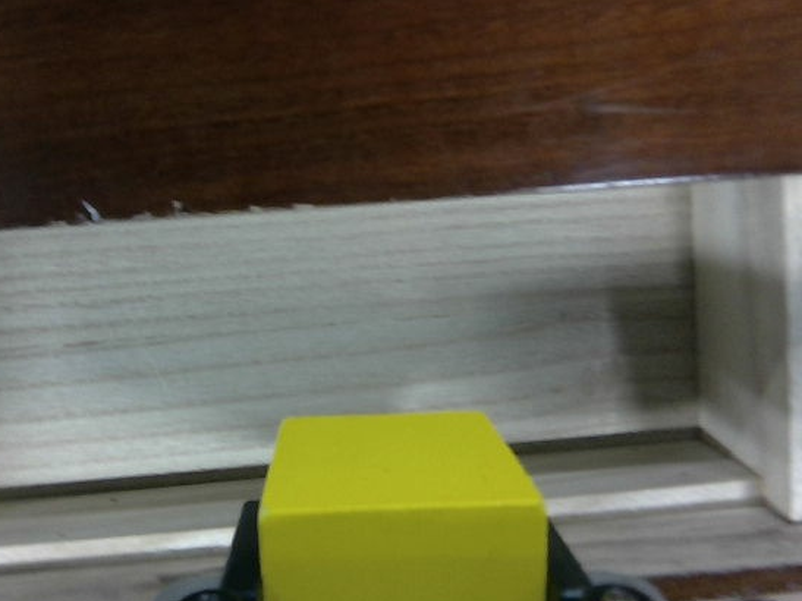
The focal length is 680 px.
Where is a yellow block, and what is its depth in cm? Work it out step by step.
Position in the image: (402, 524)
Edge pixels: (260, 526), (546, 526)
Span in the image = 546 − 260 = 286 px
Real span ≈ 5.1 cm
Distance from the camera = focal length × real span / span in the image = 680 × 5.1 / 286 = 12.1 cm
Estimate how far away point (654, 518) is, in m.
0.192
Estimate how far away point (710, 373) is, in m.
0.207
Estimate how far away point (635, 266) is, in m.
0.206
